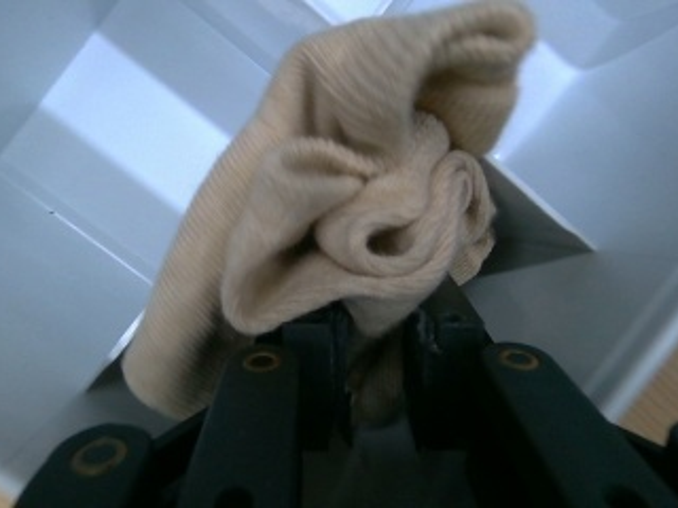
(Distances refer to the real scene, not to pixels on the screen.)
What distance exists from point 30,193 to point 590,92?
162 millimetres

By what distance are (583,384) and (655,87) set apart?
8.3cm

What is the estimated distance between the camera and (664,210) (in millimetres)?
83

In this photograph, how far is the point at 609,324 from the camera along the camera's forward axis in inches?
3.01

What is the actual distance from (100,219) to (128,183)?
0.042 feet

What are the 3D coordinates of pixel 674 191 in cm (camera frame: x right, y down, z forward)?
(6.0, -1.1, 8.3)

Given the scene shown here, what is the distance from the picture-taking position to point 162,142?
126 millimetres

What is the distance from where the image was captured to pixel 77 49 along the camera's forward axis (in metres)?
0.12

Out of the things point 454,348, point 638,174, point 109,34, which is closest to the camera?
point 454,348

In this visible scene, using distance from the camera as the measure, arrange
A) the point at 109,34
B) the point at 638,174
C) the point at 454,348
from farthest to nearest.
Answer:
the point at 109,34 → the point at 638,174 → the point at 454,348

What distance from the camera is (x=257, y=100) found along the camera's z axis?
0.420 ft

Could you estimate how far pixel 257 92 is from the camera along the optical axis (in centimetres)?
12.8

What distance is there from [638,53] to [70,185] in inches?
6.29

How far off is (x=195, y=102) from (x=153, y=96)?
1.2 centimetres

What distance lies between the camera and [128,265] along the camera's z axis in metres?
0.13

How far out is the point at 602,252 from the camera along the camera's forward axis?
0.293 ft

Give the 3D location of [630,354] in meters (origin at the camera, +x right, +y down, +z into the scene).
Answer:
(0.043, 0.015, 0.069)

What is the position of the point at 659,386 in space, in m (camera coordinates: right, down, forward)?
(0.109, 0.045, 0.160)

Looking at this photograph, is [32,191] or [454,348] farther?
[32,191]

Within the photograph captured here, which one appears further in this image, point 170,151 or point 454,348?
point 170,151

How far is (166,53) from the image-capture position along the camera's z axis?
4.86 inches

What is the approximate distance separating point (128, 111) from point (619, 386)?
0.13 metres
